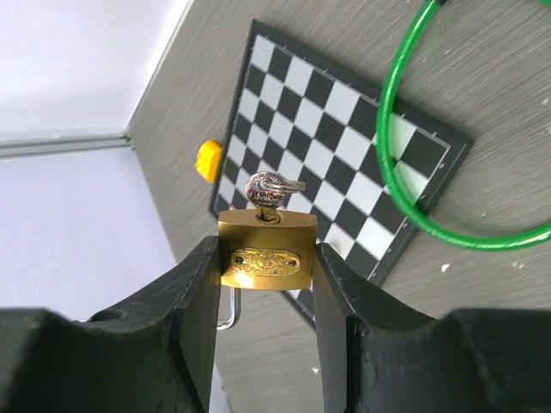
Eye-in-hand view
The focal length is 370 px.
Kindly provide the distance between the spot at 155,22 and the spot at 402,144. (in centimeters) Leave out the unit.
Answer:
50.5
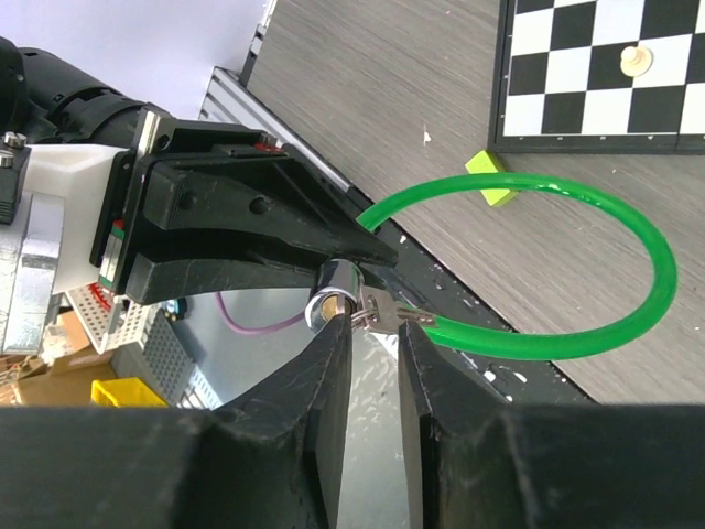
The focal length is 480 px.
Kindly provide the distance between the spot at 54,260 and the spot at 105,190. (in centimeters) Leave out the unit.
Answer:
5.0
